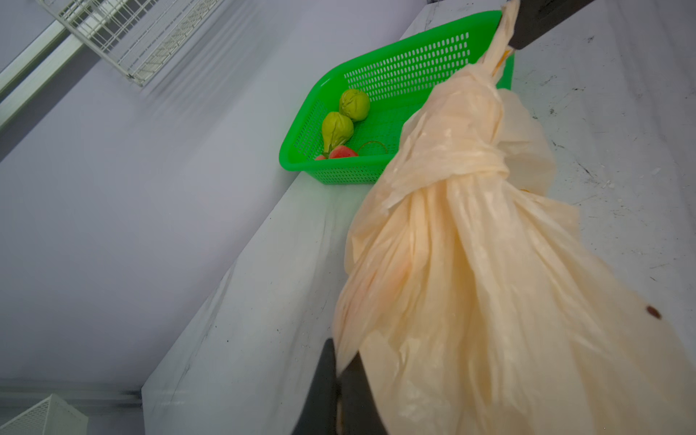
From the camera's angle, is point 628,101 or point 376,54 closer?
point 628,101

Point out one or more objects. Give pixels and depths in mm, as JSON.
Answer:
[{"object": "knot", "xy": [461, 166], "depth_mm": 91}]

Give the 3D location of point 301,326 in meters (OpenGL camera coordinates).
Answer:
(-0.063, -0.164, -0.383)

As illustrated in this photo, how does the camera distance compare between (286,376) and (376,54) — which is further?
(376,54)

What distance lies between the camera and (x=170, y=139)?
42.8 cm

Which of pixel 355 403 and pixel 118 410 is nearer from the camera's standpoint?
pixel 355 403

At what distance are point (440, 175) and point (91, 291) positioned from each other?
598mm

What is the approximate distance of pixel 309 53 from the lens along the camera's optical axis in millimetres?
534

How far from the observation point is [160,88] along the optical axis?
15.66 inches

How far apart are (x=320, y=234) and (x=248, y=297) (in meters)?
0.184

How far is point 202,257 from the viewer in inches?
20.74

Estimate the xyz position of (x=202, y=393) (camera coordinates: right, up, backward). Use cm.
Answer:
(-23.9, -28.8, -42.0)

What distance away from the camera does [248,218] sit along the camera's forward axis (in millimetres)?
563

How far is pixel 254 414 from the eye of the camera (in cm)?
35.3

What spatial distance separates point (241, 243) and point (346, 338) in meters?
0.540

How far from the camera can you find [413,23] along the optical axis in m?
0.663

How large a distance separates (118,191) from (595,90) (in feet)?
2.380

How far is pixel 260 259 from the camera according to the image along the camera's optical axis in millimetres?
511
